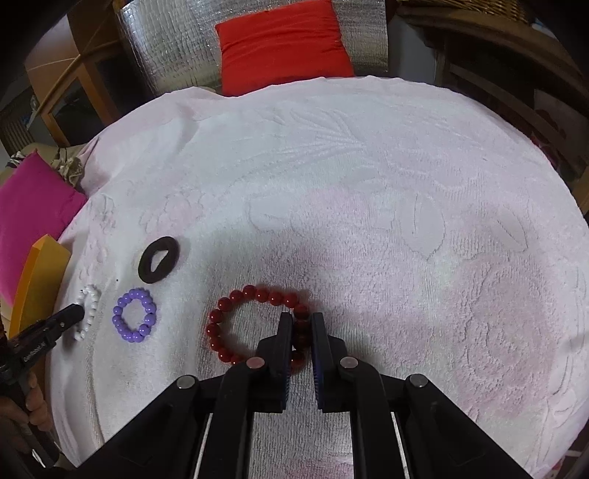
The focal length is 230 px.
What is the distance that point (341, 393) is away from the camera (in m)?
0.069

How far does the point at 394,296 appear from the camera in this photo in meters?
0.129

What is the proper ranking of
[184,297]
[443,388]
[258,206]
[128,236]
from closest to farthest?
1. [443,388]
2. [184,297]
3. [258,206]
4. [128,236]

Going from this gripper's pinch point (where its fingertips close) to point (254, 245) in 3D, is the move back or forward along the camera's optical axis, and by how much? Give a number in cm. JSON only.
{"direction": "forward", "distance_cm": 3.5}

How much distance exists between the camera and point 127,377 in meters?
0.125

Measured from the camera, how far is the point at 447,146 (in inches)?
7.84

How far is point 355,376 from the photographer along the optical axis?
0.233ft

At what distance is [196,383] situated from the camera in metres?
0.067

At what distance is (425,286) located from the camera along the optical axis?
12.7cm

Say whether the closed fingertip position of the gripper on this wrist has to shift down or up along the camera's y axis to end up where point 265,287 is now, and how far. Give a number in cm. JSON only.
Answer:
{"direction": "up", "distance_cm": 1.9}

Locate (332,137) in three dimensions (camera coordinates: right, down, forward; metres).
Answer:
(0.038, -0.135, 0.223)

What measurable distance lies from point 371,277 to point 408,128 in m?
0.214

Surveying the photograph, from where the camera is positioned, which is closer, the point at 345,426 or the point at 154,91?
the point at 345,426

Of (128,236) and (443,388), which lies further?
(128,236)

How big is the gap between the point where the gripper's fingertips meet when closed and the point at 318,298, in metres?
0.018

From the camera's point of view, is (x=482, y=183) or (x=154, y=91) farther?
(x=154, y=91)

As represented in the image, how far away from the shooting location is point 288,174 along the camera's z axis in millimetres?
193

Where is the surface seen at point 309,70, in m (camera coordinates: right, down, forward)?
(0.033, -0.537, 0.475)

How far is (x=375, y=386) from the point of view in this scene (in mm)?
64

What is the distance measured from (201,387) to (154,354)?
3.88 inches

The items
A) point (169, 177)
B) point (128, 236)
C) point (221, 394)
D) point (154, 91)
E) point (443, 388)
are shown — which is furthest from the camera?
point (154, 91)

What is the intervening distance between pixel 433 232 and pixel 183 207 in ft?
0.742

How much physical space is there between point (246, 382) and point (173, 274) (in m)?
0.132

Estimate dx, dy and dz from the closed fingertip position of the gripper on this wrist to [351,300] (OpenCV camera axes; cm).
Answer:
(3.1, -1.2, 0.3)

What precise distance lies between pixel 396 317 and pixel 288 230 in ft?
0.311

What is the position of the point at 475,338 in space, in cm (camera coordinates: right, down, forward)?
(11.2, 4.9, 10.4)

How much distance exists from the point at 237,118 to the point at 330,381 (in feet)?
1.258
